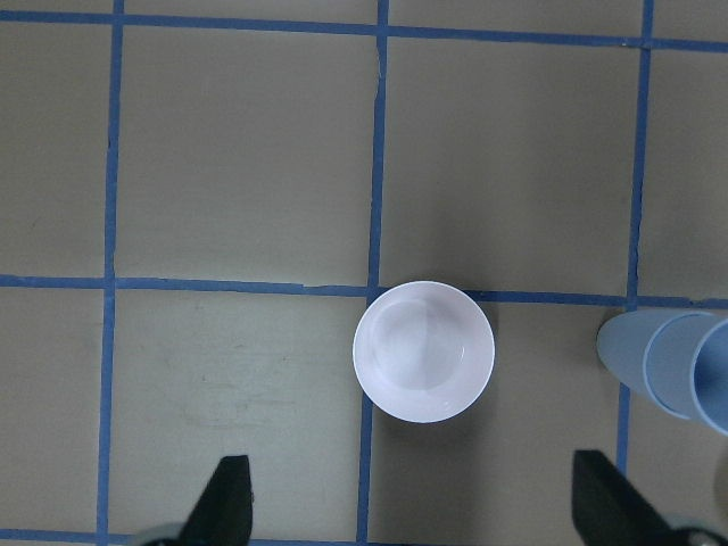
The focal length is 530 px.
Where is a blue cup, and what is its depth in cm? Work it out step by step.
Location: (688, 355)
Endpoints: (687, 316), (687, 416)
Apparent size = 416 - 316 = 100 px
Physical size ≈ 7.0 cm
Depth = focal length × physical size / apparent size = 530 × 7.0 / 100 = 37.1 cm
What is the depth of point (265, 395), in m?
0.484
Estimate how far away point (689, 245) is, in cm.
48.8
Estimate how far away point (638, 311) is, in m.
0.454
